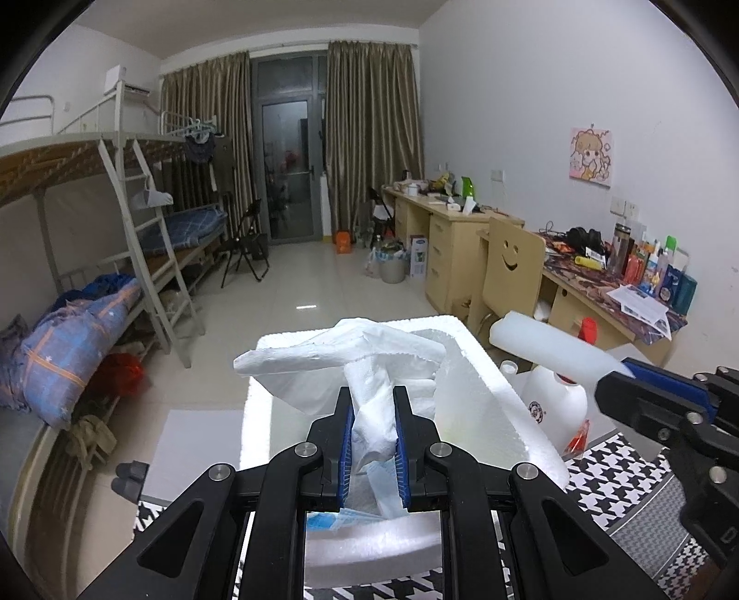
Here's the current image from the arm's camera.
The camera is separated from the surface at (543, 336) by 11.2 centimeters.
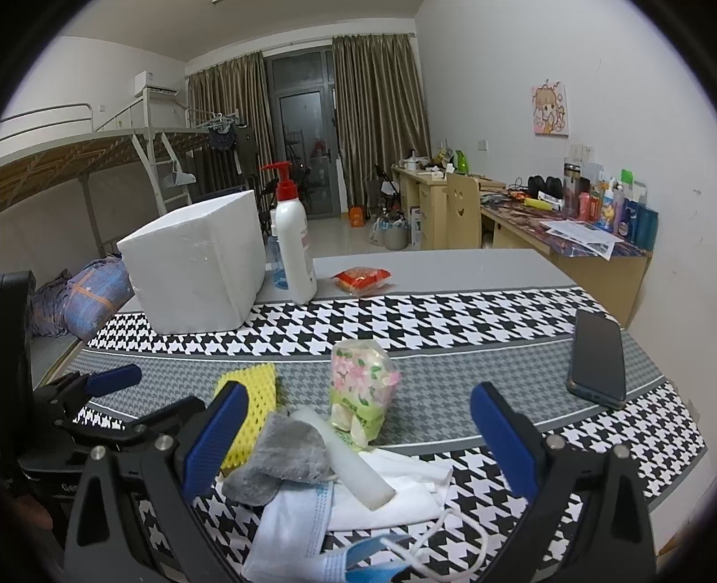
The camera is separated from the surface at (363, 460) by 16.6 centimeters.
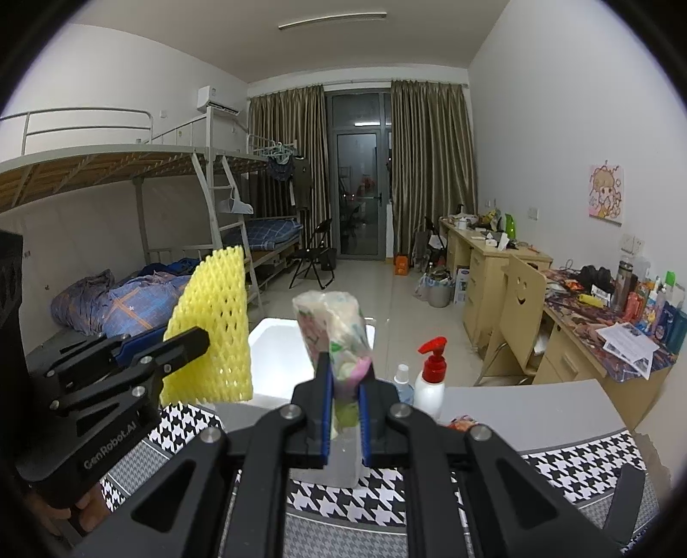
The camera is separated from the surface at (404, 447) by 6.4 centimeters.
